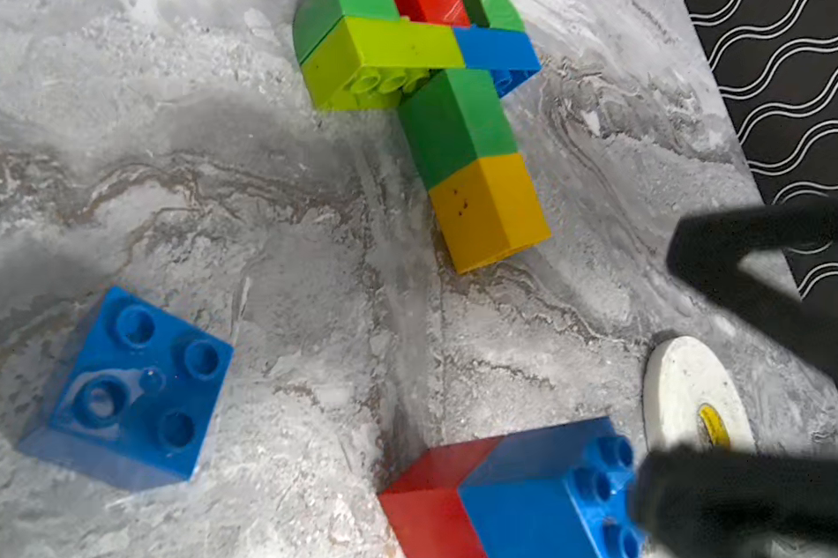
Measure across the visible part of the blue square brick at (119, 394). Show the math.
Real span ≈ 3.1 cm
Edges: (69, 368), (204, 439)
Apparent span = √((204 - 69)² + (439 - 368)²) = 153 px
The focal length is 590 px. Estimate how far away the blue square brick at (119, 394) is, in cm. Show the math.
Depth = focal length × real span / apparent span = 590 × 3.1 / 153 = 12.0 cm
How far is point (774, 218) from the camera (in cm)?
13.1
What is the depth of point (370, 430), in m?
0.213
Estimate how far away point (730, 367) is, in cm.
43.0
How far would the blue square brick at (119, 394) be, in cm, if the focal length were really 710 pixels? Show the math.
Depth = focal length × real span / apparent span = 710 × 3.1 / 153 = 14.4 cm
